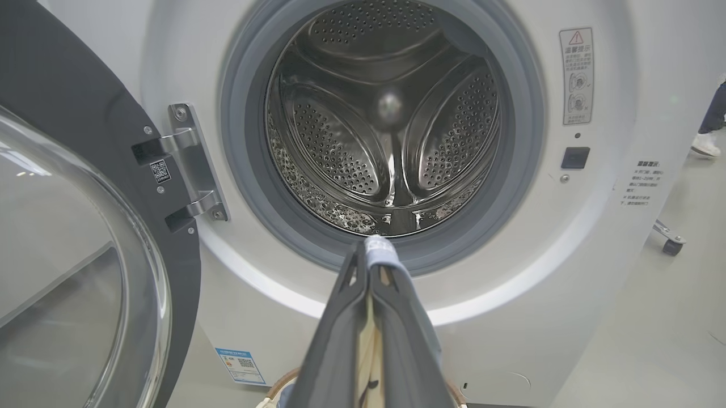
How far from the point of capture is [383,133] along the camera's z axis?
0.61 m

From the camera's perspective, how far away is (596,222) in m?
0.29

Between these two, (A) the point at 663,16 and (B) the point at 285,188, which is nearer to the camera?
(A) the point at 663,16

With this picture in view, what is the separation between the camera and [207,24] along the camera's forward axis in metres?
0.25

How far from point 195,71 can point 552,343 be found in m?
0.55

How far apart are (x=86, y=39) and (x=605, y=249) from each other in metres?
0.58

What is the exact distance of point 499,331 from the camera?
0.38m

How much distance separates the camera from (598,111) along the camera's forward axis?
244mm

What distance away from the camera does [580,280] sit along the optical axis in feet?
1.08

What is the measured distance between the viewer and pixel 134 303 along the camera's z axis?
225mm

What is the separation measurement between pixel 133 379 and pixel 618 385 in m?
0.79

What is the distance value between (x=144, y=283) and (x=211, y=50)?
21.6 cm

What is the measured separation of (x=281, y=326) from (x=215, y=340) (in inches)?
5.45

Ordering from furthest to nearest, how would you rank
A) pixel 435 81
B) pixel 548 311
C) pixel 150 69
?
1. pixel 435 81
2. pixel 548 311
3. pixel 150 69

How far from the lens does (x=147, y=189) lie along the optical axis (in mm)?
253

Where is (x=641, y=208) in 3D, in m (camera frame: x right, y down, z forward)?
(0.283, -0.009, 0.274)

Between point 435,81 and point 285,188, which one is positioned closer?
point 285,188

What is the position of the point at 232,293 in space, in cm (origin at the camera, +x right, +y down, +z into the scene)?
(-18.9, 10.9, 39.7)

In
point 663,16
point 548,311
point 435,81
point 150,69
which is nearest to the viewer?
point 663,16

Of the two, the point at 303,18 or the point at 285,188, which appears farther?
the point at 285,188

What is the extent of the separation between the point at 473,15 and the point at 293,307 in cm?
39.7

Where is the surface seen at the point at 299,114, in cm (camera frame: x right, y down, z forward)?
(-14.2, -22.7, 61.0)

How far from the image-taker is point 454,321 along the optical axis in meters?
0.37
